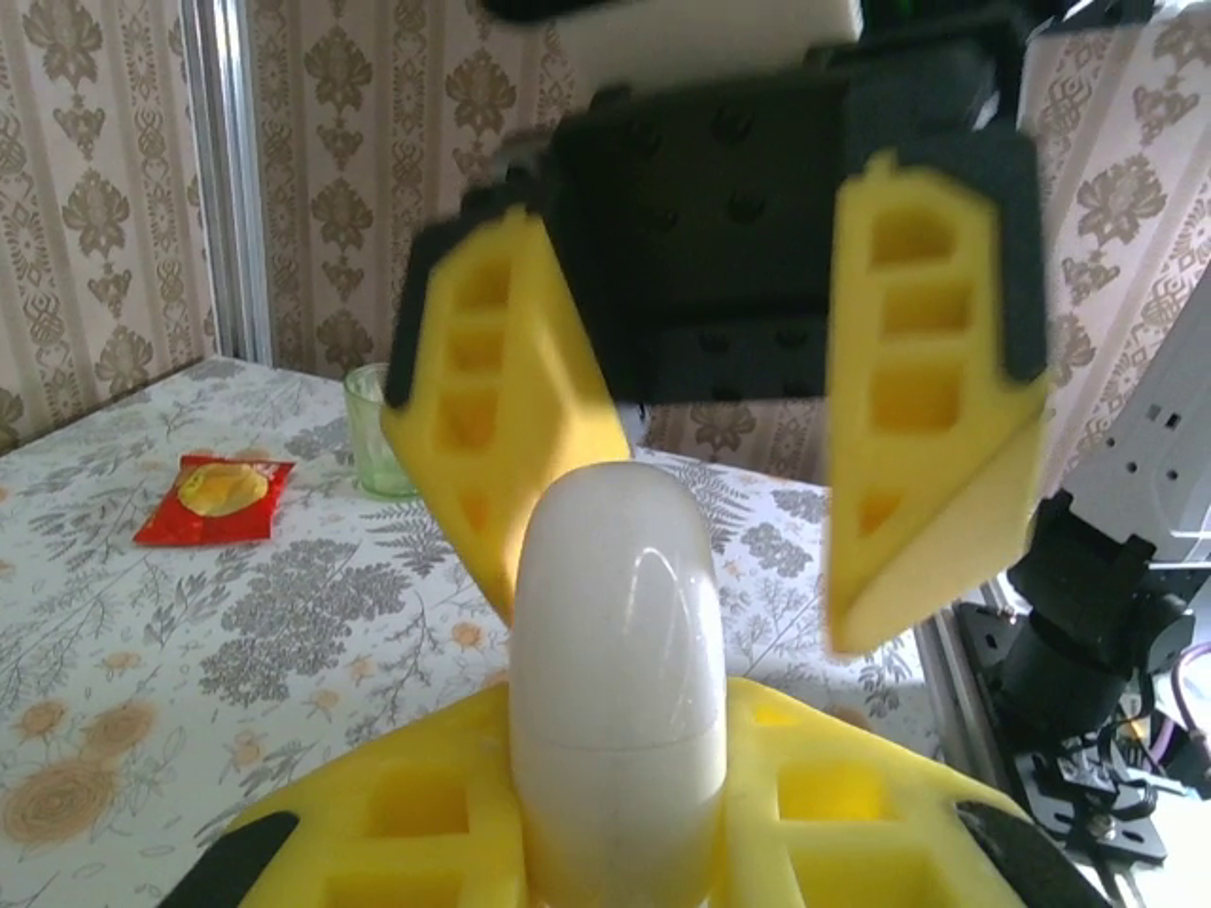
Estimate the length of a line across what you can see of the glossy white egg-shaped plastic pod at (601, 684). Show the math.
True size: about 1.9 cm
Edge pixels: (509, 684), (725, 684)
Size in pixels = 725 - 509 = 216 px
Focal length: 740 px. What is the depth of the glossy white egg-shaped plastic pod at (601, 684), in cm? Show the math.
Depth = focal length * true size / size in pixels = 740 * 1.9 / 216 = 6.5 cm
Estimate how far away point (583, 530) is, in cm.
6.9
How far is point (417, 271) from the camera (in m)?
0.13
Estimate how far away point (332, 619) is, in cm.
46.3
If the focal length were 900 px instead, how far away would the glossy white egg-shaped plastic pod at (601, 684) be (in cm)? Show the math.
Depth = focal length * true size / size in pixels = 900 * 1.9 / 216 = 7.9 cm
